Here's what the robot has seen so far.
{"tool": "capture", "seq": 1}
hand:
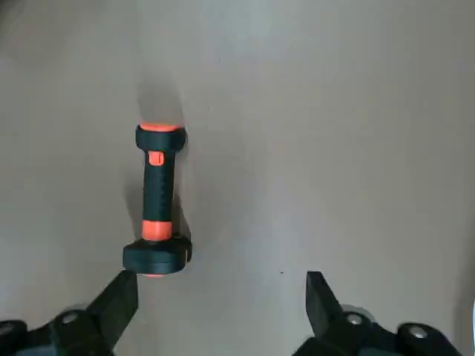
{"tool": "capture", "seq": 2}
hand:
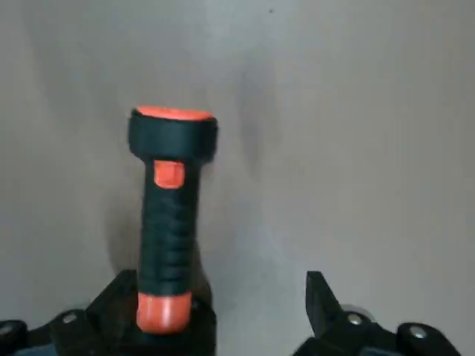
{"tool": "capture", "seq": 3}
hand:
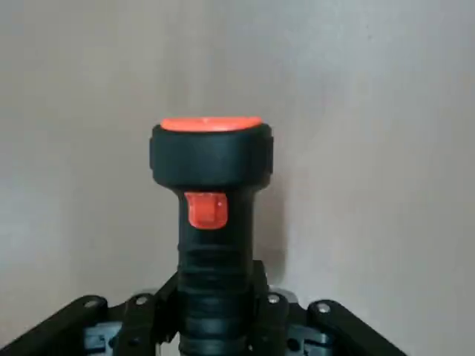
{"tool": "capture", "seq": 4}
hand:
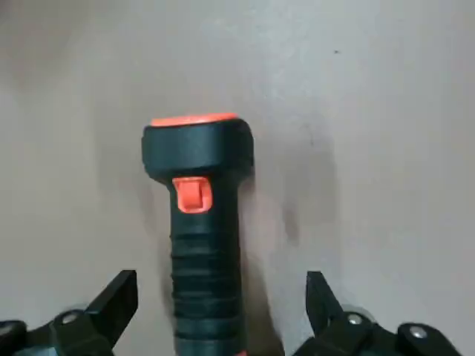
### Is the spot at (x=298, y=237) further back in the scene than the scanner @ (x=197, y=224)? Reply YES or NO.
YES

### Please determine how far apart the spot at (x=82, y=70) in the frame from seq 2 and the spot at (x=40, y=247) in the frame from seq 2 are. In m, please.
0.139 metres

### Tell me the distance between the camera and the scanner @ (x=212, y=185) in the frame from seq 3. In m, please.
0.105 metres

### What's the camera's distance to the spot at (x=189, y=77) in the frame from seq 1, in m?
0.341 metres

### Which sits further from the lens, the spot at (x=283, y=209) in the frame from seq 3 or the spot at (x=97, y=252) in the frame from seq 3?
The spot at (x=97, y=252) in the frame from seq 3

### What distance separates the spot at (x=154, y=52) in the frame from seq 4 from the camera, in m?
0.189 metres

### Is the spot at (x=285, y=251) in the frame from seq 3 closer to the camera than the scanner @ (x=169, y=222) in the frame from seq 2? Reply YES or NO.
NO

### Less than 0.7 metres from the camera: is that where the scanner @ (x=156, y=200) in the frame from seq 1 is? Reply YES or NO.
YES

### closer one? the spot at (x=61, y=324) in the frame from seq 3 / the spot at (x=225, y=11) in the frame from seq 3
The spot at (x=61, y=324) in the frame from seq 3

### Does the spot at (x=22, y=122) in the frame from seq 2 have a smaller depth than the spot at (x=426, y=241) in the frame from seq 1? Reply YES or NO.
YES

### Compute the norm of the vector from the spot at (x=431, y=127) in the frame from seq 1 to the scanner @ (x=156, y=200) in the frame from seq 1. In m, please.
0.353 metres

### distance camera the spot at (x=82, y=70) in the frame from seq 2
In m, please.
0.198 metres

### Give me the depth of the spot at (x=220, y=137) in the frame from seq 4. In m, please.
0.127 metres

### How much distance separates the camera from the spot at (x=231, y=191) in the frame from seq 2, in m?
0.226 metres

